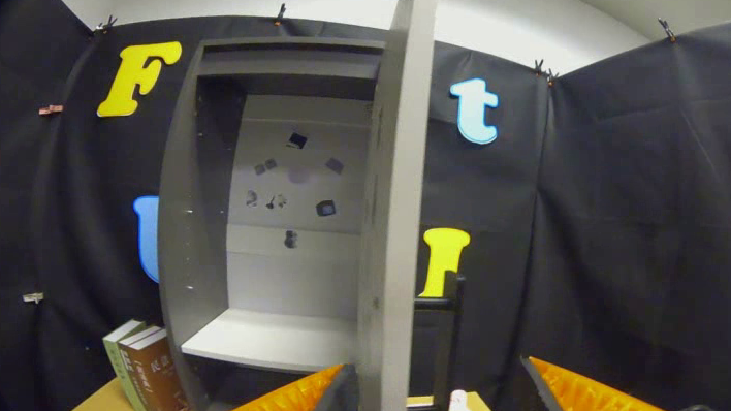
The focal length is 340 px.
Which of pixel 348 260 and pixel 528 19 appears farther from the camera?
pixel 528 19

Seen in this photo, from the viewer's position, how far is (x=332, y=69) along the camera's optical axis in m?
0.55

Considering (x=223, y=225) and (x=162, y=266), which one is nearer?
(x=162, y=266)

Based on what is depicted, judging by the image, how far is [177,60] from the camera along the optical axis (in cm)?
84.5

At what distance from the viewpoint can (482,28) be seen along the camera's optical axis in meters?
1.15

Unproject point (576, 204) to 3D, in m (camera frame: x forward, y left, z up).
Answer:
(0.968, -0.694, 0.009)

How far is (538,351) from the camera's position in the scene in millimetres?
975

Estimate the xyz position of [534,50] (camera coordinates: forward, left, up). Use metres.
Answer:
(1.169, -0.671, 0.779)

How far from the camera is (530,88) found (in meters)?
1.11

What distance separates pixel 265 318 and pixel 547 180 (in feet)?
3.45

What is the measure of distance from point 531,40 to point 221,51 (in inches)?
49.44

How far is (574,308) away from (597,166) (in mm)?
553

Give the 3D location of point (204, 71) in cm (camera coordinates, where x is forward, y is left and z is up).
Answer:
(52.8, 30.8, 27.6)

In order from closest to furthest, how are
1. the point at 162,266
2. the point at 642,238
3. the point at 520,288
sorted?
the point at 162,266, the point at 642,238, the point at 520,288

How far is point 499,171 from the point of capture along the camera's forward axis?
1095 millimetres

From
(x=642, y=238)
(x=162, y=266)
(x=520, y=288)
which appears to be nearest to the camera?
(x=162, y=266)

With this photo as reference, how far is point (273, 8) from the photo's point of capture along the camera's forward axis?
99.0 centimetres

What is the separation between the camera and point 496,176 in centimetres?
109.5

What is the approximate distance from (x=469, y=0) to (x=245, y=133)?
1.13 meters

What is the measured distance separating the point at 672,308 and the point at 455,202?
2.523 feet

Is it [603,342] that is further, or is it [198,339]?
[603,342]

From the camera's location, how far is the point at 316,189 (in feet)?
2.53

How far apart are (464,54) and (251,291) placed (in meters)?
1.13
